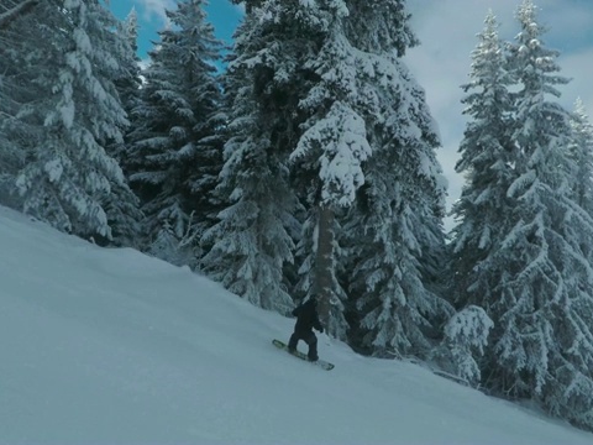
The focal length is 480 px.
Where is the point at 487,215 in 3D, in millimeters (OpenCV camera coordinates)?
(8496, -304, 21304)

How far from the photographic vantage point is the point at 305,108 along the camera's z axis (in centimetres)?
1315

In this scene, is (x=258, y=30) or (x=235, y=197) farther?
(x=235, y=197)

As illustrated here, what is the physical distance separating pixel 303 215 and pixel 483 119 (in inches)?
372

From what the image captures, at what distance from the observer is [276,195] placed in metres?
18.6

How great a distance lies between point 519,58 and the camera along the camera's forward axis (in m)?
20.8

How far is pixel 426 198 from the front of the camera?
14839 mm

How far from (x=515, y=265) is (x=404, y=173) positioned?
9156mm

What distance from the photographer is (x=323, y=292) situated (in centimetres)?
1317

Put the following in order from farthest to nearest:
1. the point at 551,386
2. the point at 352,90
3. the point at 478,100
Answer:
1. the point at 478,100
2. the point at 551,386
3. the point at 352,90

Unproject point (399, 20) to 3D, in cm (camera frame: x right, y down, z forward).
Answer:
(315, -618, 1463)

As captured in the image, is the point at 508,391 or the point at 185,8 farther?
the point at 185,8

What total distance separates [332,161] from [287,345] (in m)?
4.77

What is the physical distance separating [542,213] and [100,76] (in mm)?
18214

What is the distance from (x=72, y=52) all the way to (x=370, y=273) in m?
14.0

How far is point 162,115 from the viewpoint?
23310 mm

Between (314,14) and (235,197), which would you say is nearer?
(314,14)

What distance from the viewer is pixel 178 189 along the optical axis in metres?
23.2

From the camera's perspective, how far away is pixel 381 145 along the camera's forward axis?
46.6 ft

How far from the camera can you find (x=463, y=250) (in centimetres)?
2236

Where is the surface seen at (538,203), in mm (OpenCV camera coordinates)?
(9685, -769, 19198)

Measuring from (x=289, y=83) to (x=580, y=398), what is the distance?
15798 millimetres

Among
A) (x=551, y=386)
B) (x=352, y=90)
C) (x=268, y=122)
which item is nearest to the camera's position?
(x=352, y=90)
